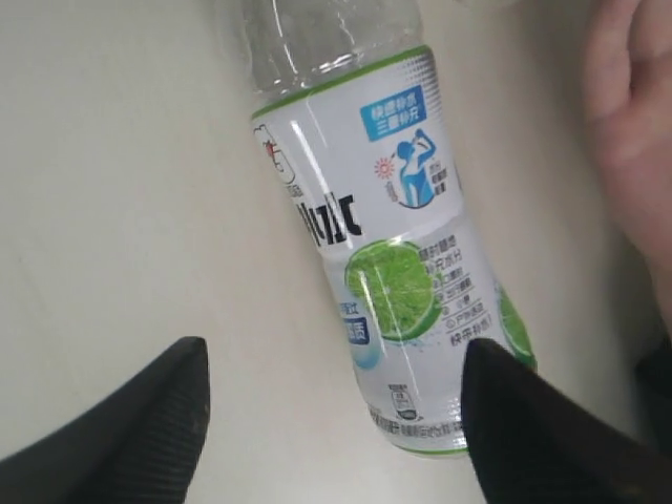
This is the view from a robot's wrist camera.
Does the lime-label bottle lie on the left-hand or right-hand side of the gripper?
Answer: right
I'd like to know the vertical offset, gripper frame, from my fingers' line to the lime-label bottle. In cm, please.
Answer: 0.3 cm up
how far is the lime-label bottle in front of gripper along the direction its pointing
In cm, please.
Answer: 5.9 cm
